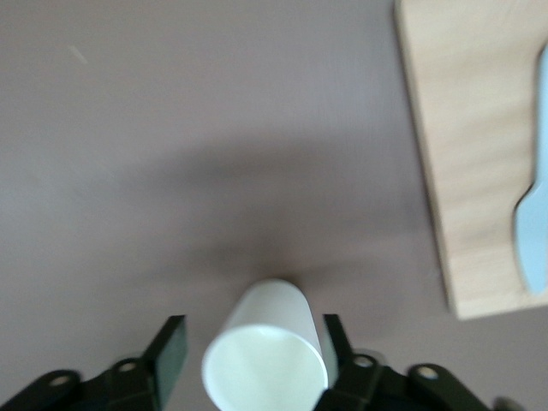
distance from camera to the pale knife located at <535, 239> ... 9 inches
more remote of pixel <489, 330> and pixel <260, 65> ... pixel <489, 330>
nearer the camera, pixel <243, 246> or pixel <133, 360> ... pixel <133, 360>
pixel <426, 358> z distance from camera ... 11 inches
